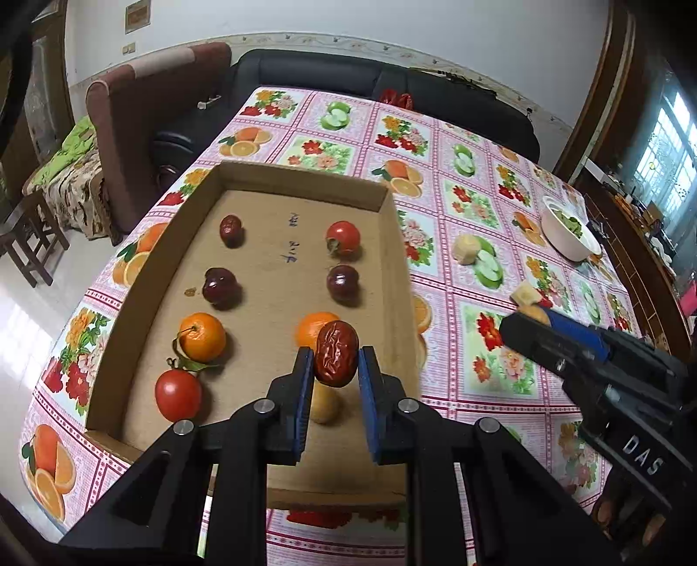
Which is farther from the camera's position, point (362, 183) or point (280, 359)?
point (362, 183)

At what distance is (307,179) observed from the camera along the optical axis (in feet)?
0.934

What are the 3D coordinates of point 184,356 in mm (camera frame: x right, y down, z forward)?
(-104, 49, 160)

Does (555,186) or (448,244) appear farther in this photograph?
(555,186)

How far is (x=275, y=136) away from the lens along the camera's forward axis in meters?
0.375

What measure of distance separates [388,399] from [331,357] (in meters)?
0.039

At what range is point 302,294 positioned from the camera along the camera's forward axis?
22.2cm

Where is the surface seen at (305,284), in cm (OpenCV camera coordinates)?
(-2.5, -0.1, 22.8)

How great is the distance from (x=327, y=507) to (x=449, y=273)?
25.0 cm

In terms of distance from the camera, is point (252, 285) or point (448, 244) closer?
point (252, 285)

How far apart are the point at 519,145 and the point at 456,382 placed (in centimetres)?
162.9

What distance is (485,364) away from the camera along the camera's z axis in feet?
0.698

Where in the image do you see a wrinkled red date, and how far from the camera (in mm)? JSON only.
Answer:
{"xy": [335, 358], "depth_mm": 115}

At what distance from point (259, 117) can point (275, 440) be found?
47.8 cm

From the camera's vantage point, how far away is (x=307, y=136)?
0.383 meters

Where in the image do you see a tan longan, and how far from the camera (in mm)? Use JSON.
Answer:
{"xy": [323, 407], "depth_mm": 151}

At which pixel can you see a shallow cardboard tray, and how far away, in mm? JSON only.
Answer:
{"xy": [301, 180], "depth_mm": 286}

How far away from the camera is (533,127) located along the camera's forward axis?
1.080 meters

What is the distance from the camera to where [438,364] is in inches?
8.19

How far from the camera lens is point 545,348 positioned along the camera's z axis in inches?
3.46
